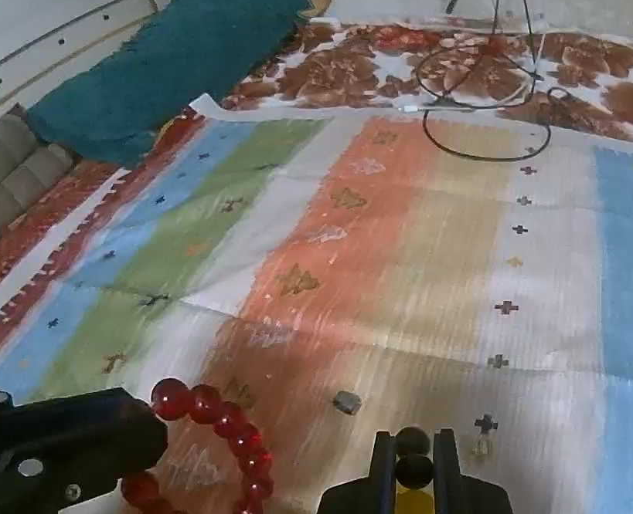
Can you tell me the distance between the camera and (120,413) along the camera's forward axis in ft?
0.41

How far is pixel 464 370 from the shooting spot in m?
0.34

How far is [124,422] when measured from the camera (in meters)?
0.12

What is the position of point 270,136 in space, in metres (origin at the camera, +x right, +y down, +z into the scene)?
(-0.074, -0.181, 0.702)

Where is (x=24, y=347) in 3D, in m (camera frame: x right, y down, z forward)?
(-0.335, 0.082, 0.456)

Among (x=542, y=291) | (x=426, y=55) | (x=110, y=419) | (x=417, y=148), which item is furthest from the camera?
(x=426, y=55)

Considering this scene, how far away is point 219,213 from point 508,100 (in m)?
0.47

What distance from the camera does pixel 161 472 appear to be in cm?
30.7

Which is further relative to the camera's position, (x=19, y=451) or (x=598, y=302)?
(x=598, y=302)

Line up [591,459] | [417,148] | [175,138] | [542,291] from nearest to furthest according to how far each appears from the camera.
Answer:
1. [591,459]
2. [542,291]
3. [417,148]
4. [175,138]

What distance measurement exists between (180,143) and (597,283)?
64.1cm

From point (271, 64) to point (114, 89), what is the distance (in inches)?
12.38

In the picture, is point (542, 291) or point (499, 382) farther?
point (542, 291)

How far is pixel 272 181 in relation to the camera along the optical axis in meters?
0.59

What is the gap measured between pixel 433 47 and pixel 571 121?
0.33 m

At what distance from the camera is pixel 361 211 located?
510 millimetres

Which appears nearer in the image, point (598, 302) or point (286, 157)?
point (598, 302)

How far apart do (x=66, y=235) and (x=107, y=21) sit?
2.288 ft

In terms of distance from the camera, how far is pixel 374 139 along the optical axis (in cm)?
63.3

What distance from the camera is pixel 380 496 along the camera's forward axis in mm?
86

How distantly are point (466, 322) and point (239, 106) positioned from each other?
0.62 metres

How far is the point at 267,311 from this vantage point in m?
0.42

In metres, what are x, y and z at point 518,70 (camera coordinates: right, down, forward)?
(0.330, -0.340, 0.737)
